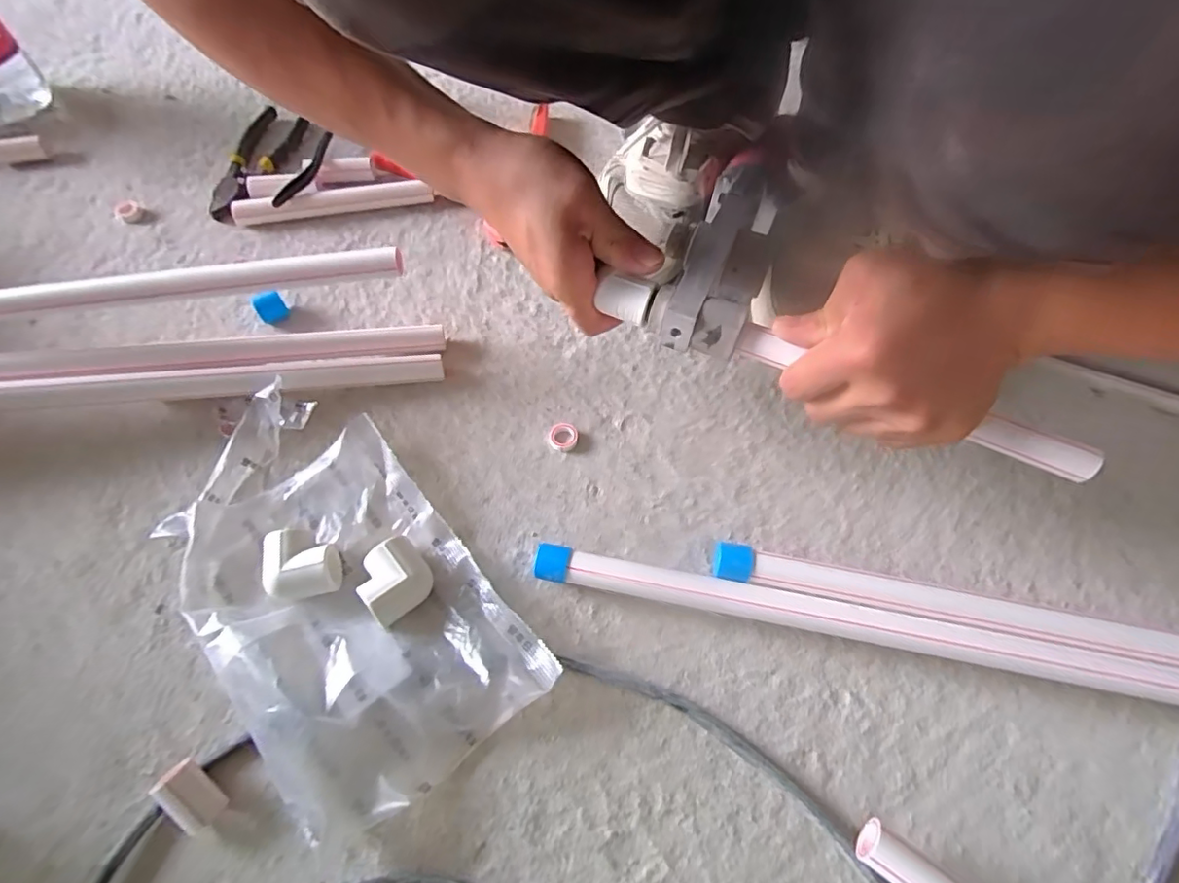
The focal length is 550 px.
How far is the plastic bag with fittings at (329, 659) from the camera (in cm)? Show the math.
Endpoints: (216, 464), (453, 772)
Physical size: about 24.0 cm
Size in the image = sqrt((453 - 216)^2 + (772 - 464)^2) = 389 px
Depth = focal length * physical size / size in the image = 550 * 24.0 / 389 = 33.9 cm
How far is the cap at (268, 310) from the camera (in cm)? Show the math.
Endpoints: (259, 293), (280, 324)
Physical size: about 3.0 cm
Size in the image = sqrt((280 - 259)^2 + (324 - 293)^2) = 37 px
Depth = focal length * physical size / size in the image = 550 * 3.0 / 37 = 44.6 cm
